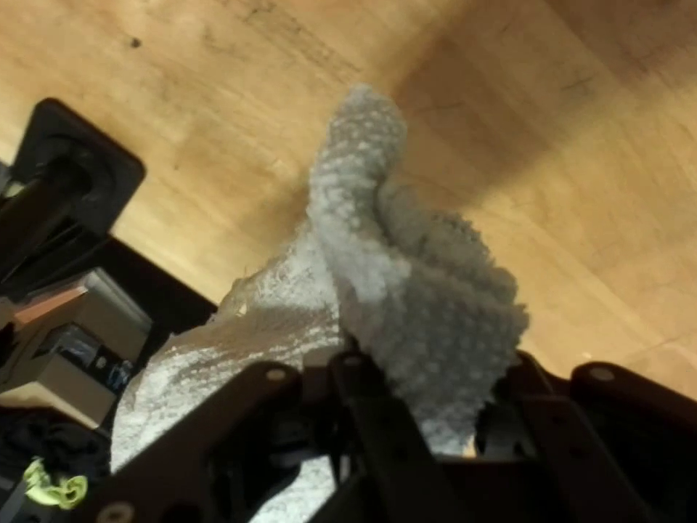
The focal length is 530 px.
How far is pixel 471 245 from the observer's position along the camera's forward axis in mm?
142

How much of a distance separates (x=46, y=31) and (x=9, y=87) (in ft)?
0.178

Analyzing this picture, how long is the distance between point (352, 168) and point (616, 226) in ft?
0.711

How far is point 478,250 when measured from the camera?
0.142 metres

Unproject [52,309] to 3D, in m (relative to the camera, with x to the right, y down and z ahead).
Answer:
(-0.609, 0.100, 1.050)

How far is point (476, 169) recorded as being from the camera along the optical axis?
30.0cm

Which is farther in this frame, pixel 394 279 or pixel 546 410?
pixel 394 279

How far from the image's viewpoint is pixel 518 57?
10.13 inches

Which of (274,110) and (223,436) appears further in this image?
(274,110)

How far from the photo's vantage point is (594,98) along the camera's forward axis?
0.264m

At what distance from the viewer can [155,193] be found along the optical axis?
1.171ft

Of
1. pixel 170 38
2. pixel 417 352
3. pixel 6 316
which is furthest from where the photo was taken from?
pixel 6 316

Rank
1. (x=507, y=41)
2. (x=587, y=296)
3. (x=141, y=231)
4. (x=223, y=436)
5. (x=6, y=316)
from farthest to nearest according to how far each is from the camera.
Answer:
(x=6, y=316) → (x=141, y=231) → (x=587, y=296) → (x=507, y=41) → (x=223, y=436)

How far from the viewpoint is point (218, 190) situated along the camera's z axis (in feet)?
1.133

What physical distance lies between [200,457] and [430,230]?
0.266ft

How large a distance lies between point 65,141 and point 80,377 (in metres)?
0.703

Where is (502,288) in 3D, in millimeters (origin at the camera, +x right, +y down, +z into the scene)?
(39, 7, 138)

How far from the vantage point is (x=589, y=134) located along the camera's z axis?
27.6cm

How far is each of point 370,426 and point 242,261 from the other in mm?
303

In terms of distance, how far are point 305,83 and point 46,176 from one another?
17.6 centimetres

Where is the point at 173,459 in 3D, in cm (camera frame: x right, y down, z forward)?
(-3.0, 3.4, 9.0)

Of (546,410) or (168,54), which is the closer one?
(546,410)

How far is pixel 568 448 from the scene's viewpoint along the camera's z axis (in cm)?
9.3
